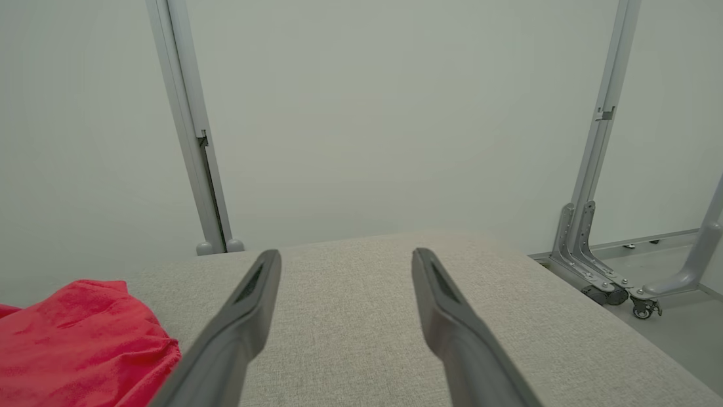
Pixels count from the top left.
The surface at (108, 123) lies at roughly 616 mm from the camera.
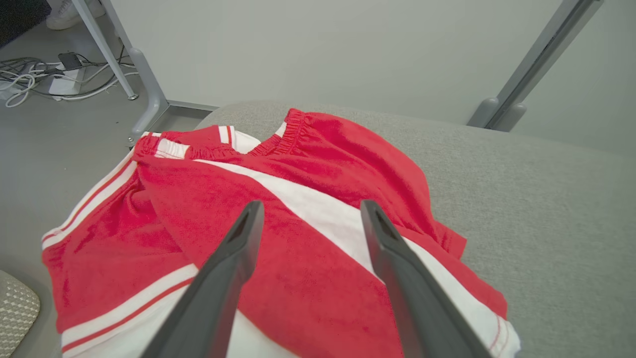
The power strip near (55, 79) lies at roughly 890 mm from the camera.
